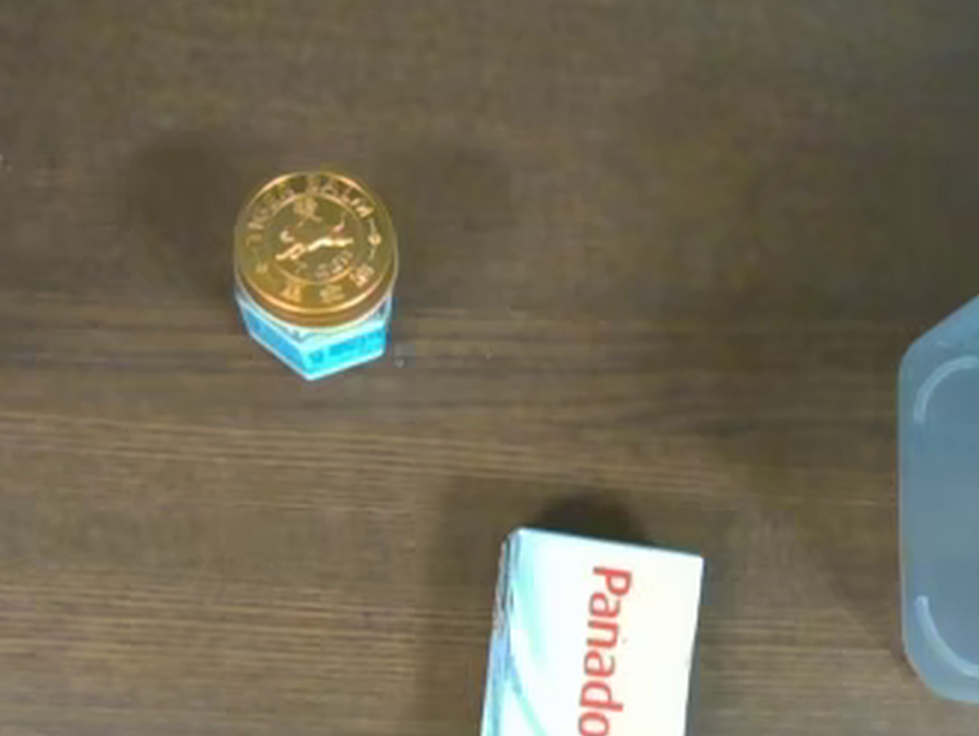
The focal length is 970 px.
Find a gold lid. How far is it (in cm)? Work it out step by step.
Location: (315, 238)
Edges: (235, 247), (396, 247)
Apparent size = 396 − 235 = 161 px
Real size ≈ 3.9 cm
Depth = focal length × real size ÷ apparent size = 970 × 3.9 ÷ 161 = 23.5 cm
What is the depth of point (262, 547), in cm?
26.8
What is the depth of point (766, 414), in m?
0.298
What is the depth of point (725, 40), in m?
0.324
